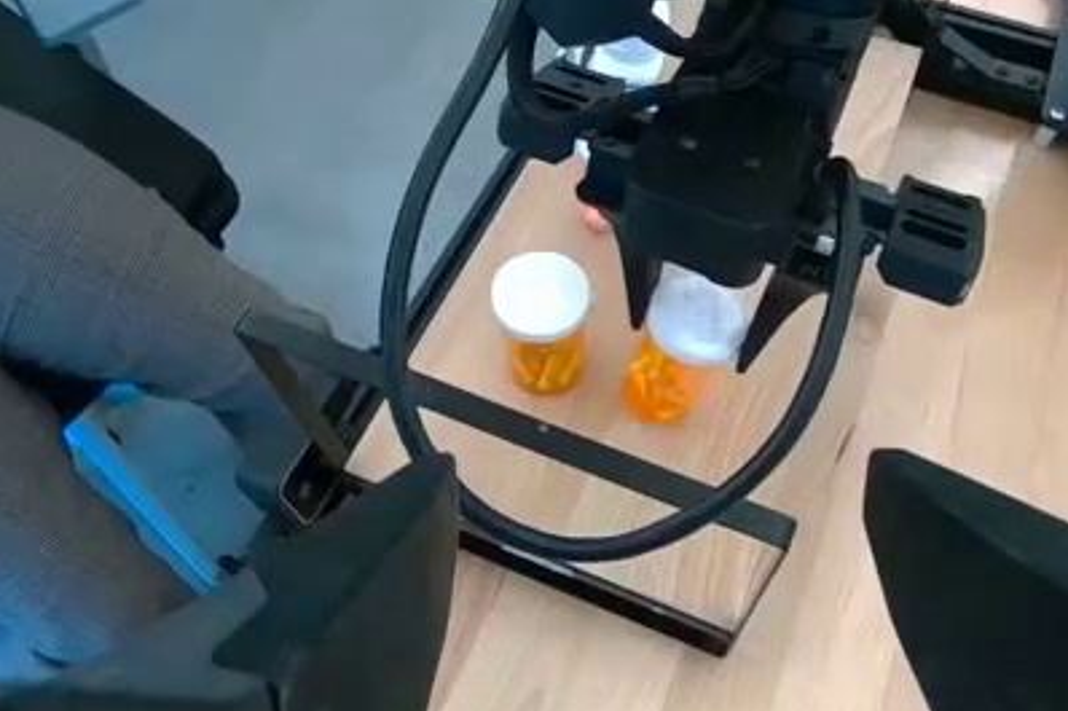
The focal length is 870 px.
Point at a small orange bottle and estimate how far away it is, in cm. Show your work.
Position in the image: (540, 291)
Edge pixels: (500, 323), (583, 323)
Span in pixels = 583 − 500 = 83 px
Real span ≈ 3.7 cm
Depth = focal length × real span ÷ span in pixels = 870 × 3.7 ÷ 83 = 38.8 cm
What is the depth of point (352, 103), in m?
1.847
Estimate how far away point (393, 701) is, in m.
0.080
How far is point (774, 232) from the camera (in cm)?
26.0
